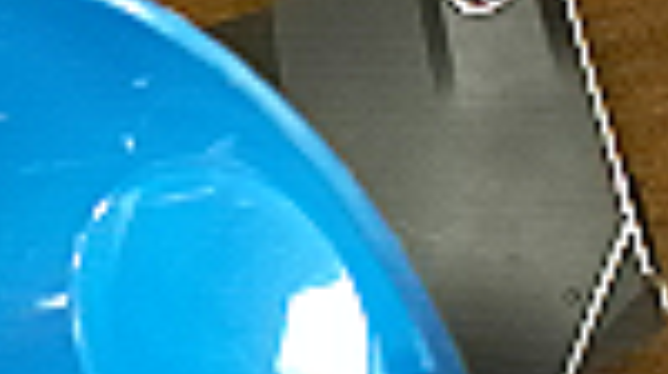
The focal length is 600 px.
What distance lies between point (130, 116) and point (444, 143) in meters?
0.303

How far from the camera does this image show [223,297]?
174 millimetres

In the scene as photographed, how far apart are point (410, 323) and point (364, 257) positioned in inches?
1.82

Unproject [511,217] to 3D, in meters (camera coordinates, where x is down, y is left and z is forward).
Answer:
(0.020, -0.121, 0.420)

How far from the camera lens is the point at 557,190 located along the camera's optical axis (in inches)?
16.27

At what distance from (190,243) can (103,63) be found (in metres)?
0.056

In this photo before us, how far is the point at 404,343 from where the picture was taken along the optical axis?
139 millimetres

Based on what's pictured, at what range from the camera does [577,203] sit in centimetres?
40.8

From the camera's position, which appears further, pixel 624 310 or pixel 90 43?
pixel 624 310

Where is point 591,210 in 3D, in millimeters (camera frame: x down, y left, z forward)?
(15, -169, 405)

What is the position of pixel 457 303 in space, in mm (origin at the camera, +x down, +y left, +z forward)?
(80, -85, 426)

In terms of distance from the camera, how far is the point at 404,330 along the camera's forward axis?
130 millimetres

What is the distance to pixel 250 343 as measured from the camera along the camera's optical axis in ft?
0.575

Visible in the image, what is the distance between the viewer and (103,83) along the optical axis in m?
0.165

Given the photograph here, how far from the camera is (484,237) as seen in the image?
425mm

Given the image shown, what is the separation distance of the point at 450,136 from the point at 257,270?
29.6 cm

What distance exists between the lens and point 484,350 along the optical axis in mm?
415

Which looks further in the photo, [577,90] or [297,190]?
[577,90]

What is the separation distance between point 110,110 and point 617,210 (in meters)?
0.341

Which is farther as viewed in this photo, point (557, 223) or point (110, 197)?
point (557, 223)

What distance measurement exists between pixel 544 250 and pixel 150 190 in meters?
0.302
